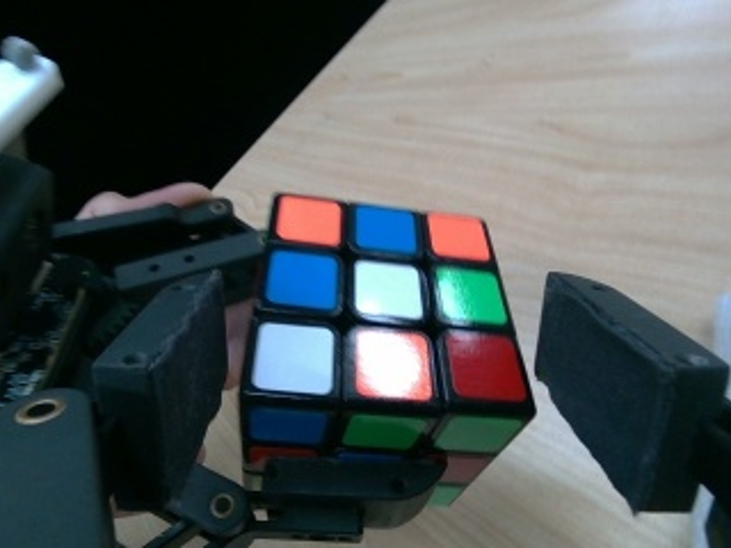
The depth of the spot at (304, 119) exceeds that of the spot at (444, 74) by 74 mm.
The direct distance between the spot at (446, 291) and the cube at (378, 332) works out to 20 mm.
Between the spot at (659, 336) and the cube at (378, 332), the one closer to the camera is the spot at (659, 336).
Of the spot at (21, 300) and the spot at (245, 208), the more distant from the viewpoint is the spot at (245, 208).
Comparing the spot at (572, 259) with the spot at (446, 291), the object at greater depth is the spot at (572, 259).
